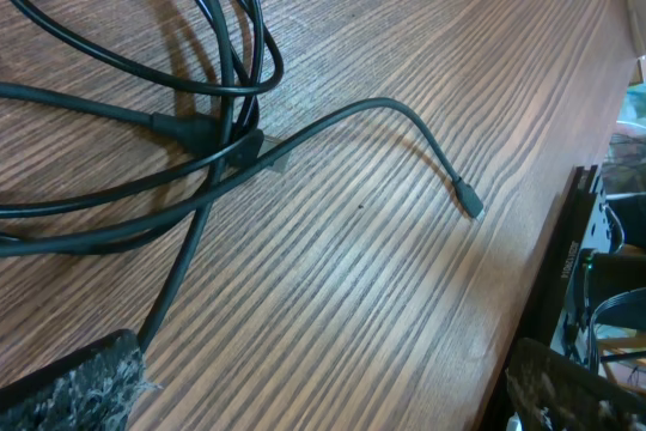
> Looking at the image, is the small plug seen at column 467, row 196 situated on the gripper's left or right?
right
> Depth reading at the small plug seen at column 467, row 196, in millimeters?
about 259 millimeters
